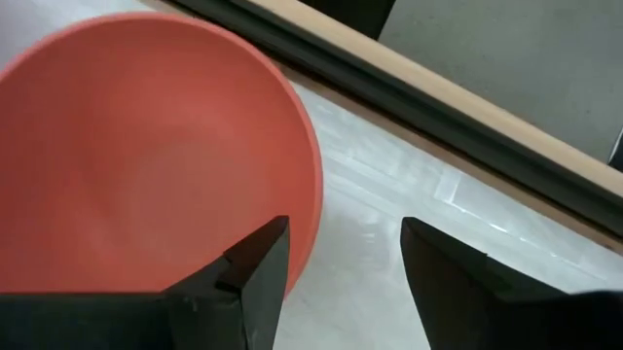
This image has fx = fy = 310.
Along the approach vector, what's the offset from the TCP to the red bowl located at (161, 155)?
Close to 8.8 cm.

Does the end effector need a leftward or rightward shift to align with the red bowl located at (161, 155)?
I'd say left.

